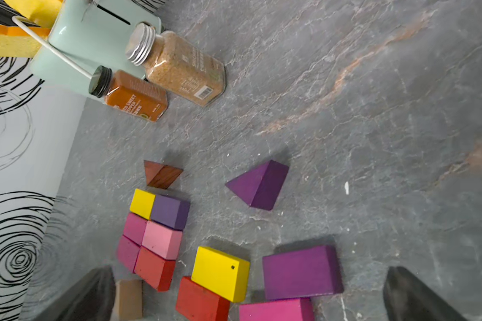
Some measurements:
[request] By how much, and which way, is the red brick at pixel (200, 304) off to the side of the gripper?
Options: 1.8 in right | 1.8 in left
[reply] 1.8 in left
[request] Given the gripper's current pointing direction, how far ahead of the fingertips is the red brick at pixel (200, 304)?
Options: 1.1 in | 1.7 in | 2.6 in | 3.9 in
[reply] 3.9 in
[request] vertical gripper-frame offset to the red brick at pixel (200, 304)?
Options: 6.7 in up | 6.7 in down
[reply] 6.7 in down
